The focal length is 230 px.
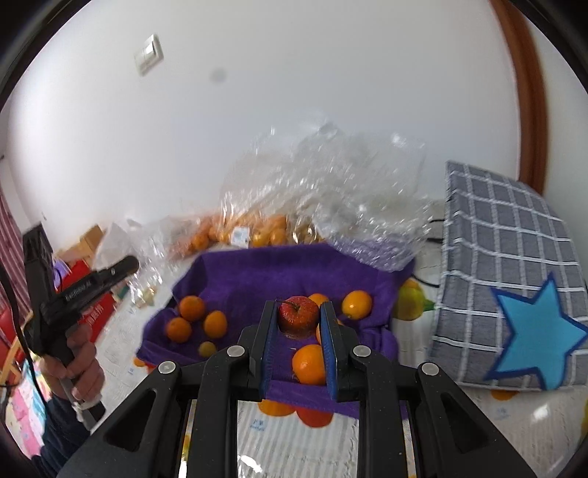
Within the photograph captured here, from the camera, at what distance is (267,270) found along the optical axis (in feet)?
1.196

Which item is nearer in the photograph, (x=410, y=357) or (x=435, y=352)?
(x=435, y=352)

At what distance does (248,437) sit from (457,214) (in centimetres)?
36.2

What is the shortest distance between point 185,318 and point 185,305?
2.0cm

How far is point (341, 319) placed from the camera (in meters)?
0.256

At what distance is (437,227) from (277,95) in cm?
37.7

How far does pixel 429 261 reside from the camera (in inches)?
11.23

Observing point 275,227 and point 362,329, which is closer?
point 362,329

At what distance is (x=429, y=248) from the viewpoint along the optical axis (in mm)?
300

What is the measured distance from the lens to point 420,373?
0.200ft

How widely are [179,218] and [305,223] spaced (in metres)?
0.340

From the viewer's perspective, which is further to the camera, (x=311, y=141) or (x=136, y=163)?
(x=136, y=163)

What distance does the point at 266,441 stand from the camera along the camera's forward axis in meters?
0.165

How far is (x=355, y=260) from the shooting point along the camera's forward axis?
0.964 ft

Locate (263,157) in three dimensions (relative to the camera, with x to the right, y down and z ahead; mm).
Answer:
(-55, -147, 333)

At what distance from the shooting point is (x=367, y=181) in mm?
298

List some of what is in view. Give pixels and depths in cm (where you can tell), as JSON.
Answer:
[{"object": "red apple", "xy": [298, 313], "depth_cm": 11.0}, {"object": "blue star", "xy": [513, 298]}, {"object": "small yellow-green fruit", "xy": [207, 348], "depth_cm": 24.8}]

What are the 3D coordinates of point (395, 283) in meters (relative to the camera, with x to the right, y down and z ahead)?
(0.112, 0.038, 0.242)
